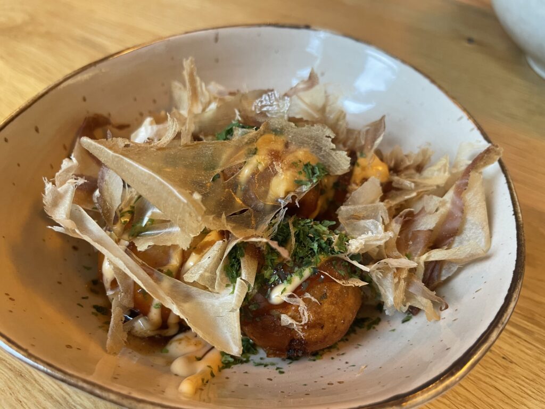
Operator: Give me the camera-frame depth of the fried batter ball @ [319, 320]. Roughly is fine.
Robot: 0.18 m
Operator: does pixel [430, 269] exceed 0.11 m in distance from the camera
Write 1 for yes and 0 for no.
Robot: 1
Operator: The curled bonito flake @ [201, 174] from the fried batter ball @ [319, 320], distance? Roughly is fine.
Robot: 0.06 m
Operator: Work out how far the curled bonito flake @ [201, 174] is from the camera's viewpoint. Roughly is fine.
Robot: 0.18 m
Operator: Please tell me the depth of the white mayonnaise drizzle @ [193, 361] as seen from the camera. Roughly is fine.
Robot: 0.18 m
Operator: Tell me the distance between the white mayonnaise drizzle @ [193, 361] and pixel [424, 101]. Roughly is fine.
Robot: 0.13 m
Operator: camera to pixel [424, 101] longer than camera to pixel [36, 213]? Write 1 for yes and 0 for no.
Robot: 1
